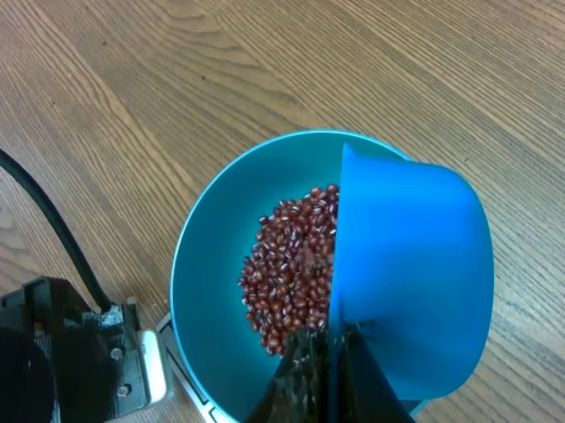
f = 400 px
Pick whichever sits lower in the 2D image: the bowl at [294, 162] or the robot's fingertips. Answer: the robot's fingertips
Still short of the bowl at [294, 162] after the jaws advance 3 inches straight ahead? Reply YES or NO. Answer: YES
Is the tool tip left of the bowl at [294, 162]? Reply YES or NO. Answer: NO
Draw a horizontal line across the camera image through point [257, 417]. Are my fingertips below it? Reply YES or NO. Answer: NO
